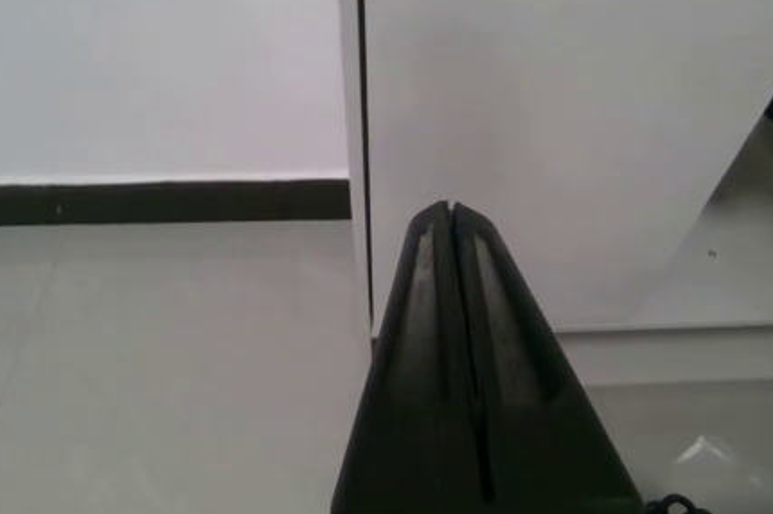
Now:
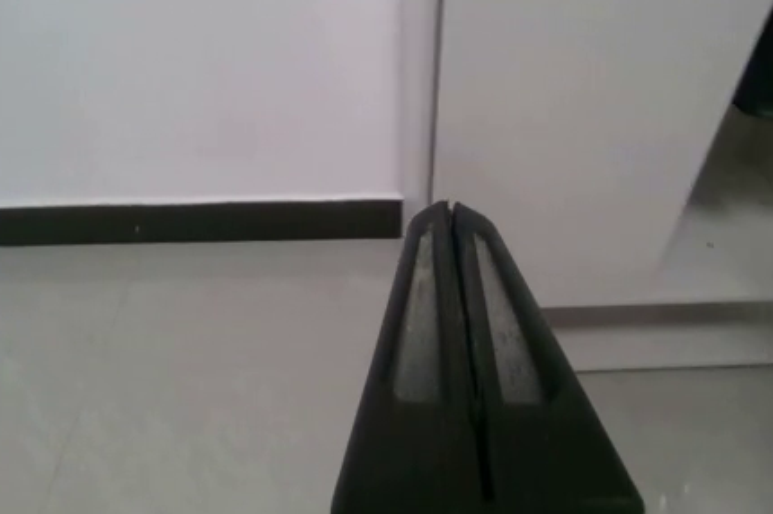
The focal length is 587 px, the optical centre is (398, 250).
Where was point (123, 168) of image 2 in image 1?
[27, 143]
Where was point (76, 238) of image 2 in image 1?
out of view
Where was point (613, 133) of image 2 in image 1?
[599, 155]
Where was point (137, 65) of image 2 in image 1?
[22, 24]
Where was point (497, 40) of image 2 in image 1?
[436, 40]
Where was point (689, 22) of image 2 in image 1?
[711, 17]
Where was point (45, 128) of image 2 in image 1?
out of view
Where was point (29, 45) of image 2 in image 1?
out of view
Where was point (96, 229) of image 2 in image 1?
[6, 210]
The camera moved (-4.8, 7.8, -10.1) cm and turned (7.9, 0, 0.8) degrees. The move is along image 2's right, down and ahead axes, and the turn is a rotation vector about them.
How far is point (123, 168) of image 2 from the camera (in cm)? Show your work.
Match in image 1: (27, 143)
Lens distortion: small
Without the rotation = (27, 143) rotated by (-7.9, 0, -0.8) degrees = (32, 230)
Shift in x = 32 − 123 = -91 px
Pixels from centre = 32 − 398 = -366 px
Depth = (focal length × move right − pixels from centre × move ahead) ÷ shift = (587 × (-4.8) − (-366) × (-10.1)) ÷ (-91) = (-2817.6 − 3696.6) ÷ (-91) = -6514.2 ÷ (-91) = 71.6 cm
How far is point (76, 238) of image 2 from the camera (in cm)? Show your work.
Match in image 1: out of view, so can't triangulate
Depth ≈ 75.1 cm
